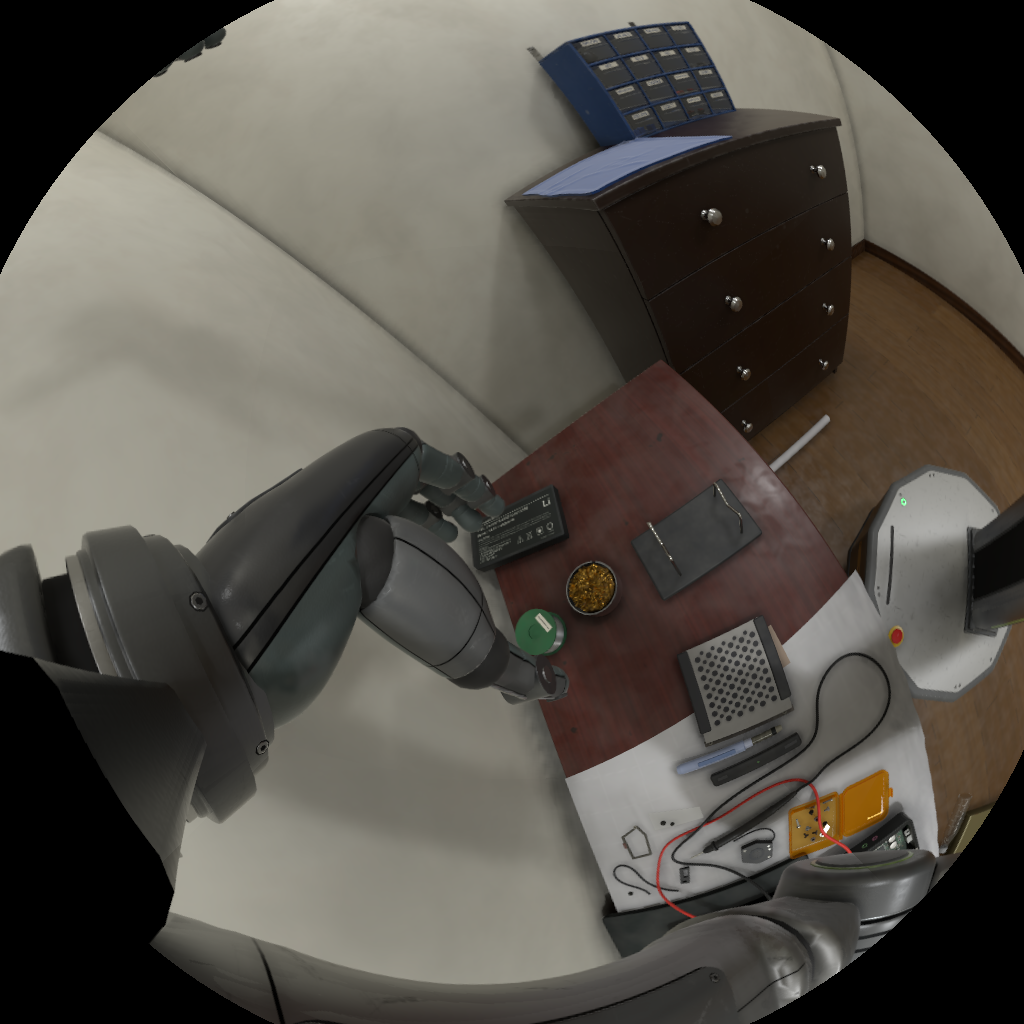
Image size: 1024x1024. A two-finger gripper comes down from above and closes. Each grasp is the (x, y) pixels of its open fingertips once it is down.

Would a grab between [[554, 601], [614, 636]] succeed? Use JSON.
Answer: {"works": false, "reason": "slips"}

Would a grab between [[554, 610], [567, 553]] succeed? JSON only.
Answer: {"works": false, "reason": "misses"}

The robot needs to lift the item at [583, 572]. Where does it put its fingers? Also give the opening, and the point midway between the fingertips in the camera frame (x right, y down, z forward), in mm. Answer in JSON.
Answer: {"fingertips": [[579, 621], [612, 559]], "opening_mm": 80, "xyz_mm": [95, 89, 370]}

